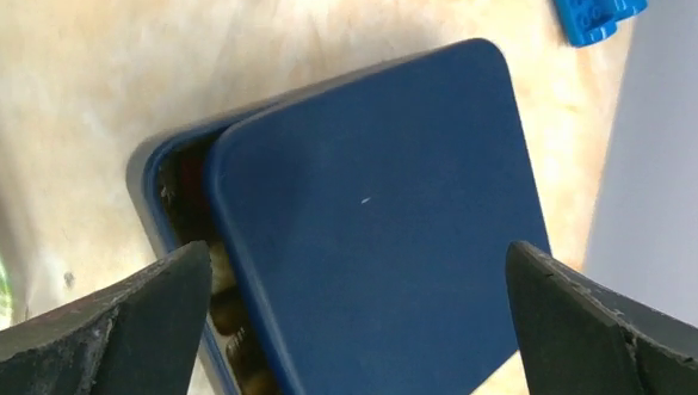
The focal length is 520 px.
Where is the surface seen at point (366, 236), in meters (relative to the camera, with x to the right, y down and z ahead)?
(0.009, 0.019, 0.245)

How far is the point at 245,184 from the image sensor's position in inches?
8.33

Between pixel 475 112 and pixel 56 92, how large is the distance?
0.670 ft

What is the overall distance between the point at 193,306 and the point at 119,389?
0.038m

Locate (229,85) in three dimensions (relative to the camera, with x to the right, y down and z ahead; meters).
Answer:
(-0.062, -0.059, 0.273)

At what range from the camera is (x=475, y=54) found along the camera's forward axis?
273 millimetres

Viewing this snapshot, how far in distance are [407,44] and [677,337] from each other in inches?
10.80

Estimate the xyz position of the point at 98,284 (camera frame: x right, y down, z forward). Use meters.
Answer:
(-0.119, 0.041, 0.251)

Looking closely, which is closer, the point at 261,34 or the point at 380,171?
the point at 380,171

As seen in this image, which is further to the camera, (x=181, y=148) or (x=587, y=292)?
(x=181, y=148)

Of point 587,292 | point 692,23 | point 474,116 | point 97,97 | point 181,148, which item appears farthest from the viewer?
point 692,23

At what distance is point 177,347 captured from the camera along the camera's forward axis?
0.122 meters

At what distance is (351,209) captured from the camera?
9.44 inches

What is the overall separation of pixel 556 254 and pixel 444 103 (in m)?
0.217

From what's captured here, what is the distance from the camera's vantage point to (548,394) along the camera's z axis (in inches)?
4.48

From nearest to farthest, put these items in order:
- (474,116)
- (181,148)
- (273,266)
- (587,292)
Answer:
(587,292) → (181,148) → (273,266) → (474,116)

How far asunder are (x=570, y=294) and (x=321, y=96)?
151 millimetres

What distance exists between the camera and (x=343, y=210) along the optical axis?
23.7cm

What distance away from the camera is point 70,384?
80 mm

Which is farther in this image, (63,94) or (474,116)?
(474,116)

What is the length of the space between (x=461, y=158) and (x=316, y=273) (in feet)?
0.330

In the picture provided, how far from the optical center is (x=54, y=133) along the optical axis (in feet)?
0.775

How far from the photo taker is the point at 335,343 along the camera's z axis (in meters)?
0.241
